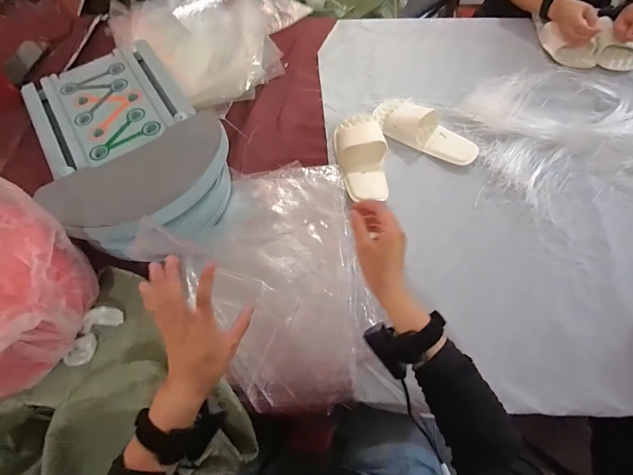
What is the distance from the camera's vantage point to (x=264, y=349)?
521 mm

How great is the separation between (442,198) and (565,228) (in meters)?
0.217

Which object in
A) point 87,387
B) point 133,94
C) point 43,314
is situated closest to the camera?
point 43,314

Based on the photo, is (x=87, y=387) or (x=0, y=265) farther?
(x=87, y=387)

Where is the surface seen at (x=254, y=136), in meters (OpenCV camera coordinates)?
(-0.135, -0.218, 0.745)

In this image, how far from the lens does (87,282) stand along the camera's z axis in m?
0.537

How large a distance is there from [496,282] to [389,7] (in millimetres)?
937

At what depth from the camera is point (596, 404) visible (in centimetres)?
49.3

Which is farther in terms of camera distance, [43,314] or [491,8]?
[491,8]

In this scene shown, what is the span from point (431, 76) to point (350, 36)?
0.804 feet

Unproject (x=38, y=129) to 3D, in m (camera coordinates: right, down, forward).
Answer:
(-0.546, -0.212, 0.673)

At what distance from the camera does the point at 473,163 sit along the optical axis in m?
0.693

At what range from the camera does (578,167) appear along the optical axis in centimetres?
66.1

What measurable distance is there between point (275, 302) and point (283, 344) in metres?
0.067

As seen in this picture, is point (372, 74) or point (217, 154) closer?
point (217, 154)

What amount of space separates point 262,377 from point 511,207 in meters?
0.535

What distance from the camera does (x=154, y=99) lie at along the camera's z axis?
2.371 feet

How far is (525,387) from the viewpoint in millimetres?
512

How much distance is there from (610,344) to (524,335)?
0.120 metres

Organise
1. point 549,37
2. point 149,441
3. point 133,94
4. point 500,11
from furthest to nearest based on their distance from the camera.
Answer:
1. point 500,11
2. point 549,37
3. point 133,94
4. point 149,441

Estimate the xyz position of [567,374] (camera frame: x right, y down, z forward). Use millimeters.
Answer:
(374, 205, 511)

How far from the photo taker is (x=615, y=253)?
589mm

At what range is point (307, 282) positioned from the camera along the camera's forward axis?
58.3cm
